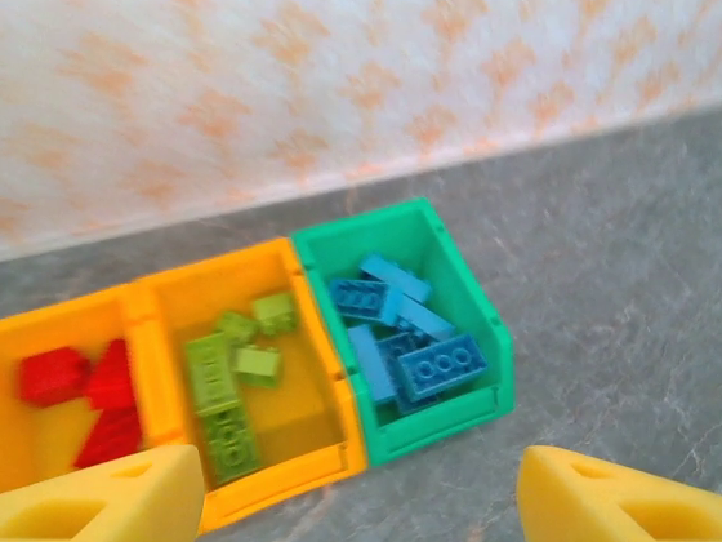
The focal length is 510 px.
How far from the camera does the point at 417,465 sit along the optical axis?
0.39m

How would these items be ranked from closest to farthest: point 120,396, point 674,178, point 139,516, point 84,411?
point 139,516 → point 120,396 → point 84,411 → point 674,178

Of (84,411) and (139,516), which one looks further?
(84,411)

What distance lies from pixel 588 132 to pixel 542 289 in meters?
0.24

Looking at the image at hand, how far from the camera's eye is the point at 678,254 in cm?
51.2

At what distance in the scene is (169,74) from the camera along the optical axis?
397 mm

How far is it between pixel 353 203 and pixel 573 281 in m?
0.23

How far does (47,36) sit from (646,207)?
564mm

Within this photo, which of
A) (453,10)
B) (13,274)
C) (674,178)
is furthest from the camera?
(674,178)

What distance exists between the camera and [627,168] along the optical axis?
0.57 m

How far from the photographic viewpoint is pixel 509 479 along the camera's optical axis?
0.39 m

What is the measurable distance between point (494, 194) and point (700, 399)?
265 mm

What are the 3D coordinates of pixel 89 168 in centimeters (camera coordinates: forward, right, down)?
(44.4, -24.0, -9.1)

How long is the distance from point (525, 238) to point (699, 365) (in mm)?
190

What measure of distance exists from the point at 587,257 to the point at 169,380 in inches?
15.74

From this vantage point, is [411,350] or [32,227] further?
[32,227]

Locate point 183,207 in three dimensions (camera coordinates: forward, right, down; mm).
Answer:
(517, -181, -65)

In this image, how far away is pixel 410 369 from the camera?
387 mm

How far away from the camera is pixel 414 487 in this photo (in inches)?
15.10

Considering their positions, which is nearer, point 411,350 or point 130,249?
point 411,350

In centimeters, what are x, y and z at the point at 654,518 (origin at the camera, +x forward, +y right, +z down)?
(7.1, 4.1, 3.5)

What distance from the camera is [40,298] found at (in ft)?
1.47

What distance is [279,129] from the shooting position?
47.7cm
